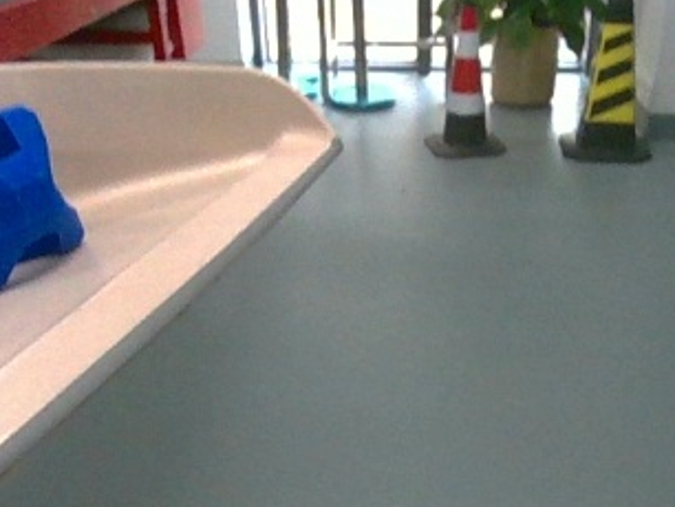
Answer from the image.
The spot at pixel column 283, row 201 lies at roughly 31 centimeters from the camera.
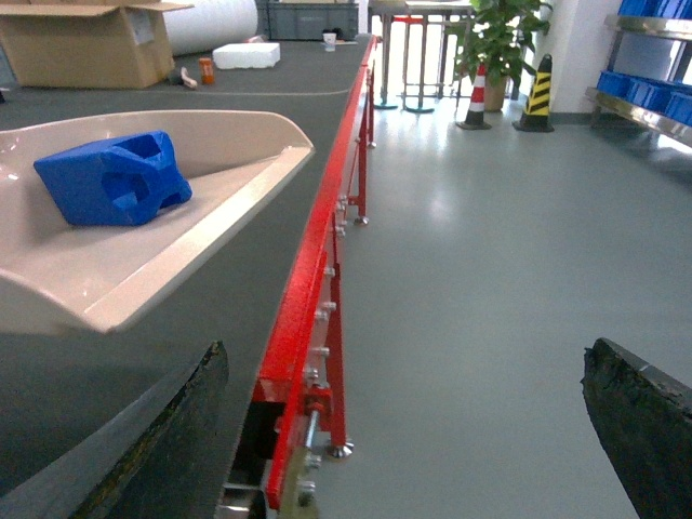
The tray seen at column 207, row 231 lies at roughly 22 centimeters from the camera.
